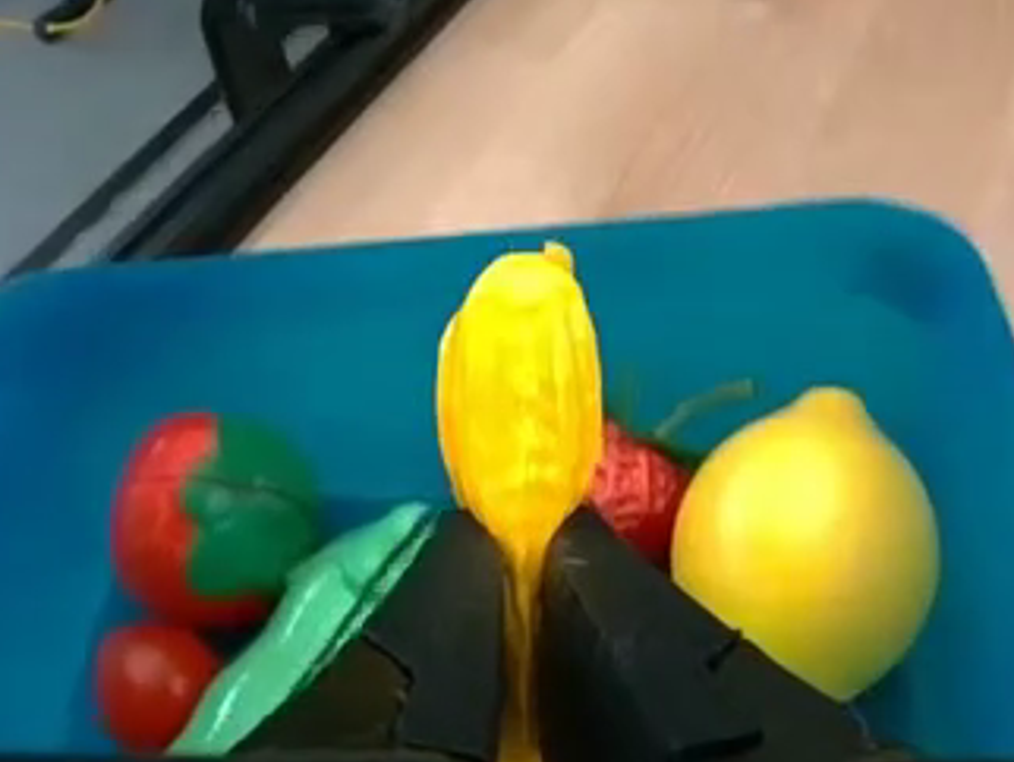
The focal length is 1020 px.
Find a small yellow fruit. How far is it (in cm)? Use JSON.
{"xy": [807, 521], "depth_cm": 16.1}
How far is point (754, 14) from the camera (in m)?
0.35
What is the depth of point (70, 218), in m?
1.92
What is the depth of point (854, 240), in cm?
17.6
